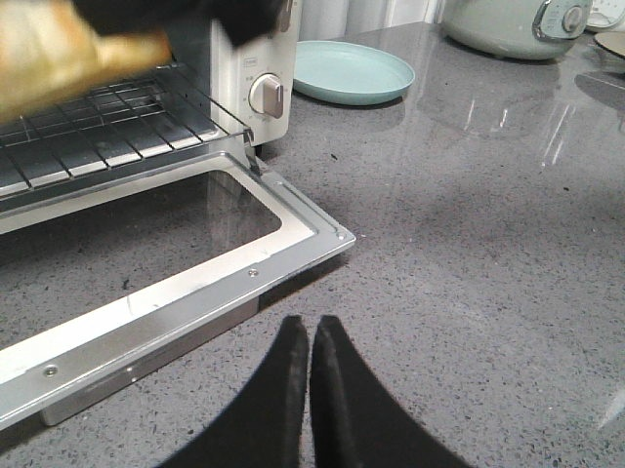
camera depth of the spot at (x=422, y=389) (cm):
29.0
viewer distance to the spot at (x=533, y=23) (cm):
76.7
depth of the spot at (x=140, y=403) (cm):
26.5
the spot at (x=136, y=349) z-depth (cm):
25.3
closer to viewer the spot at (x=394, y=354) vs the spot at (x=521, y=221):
spot at (x=394, y=354)
